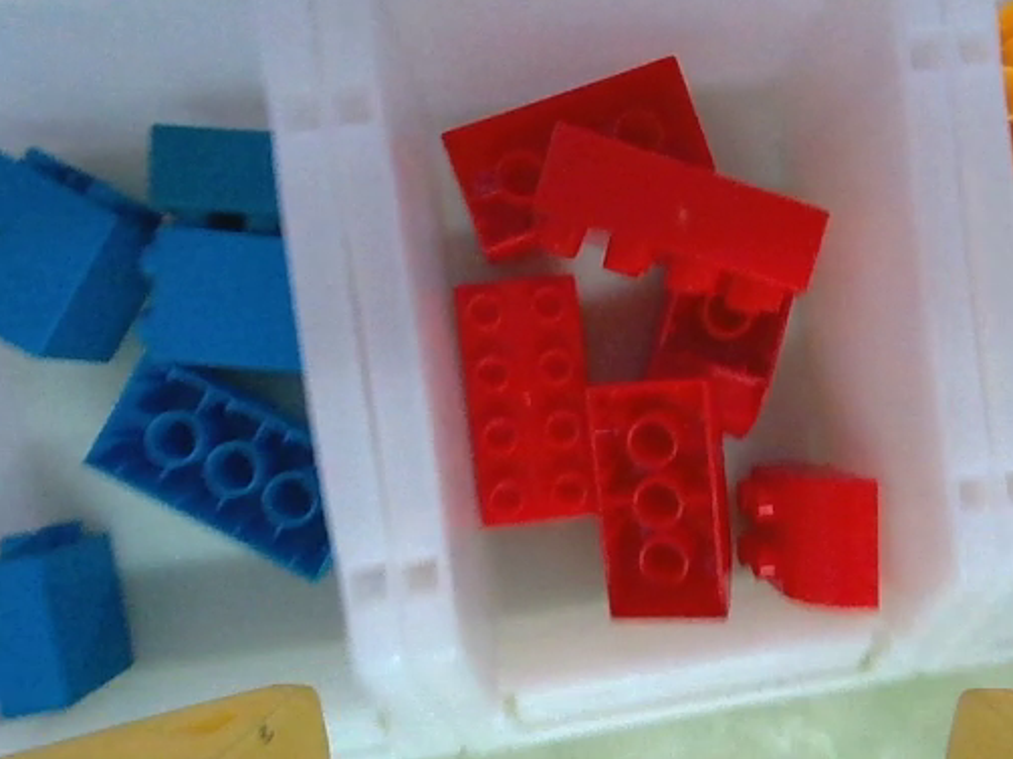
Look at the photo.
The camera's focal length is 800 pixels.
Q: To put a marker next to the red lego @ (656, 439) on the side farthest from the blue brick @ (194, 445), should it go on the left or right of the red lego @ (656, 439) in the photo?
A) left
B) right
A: B
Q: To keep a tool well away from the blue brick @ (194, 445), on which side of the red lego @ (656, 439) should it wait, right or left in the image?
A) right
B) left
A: A
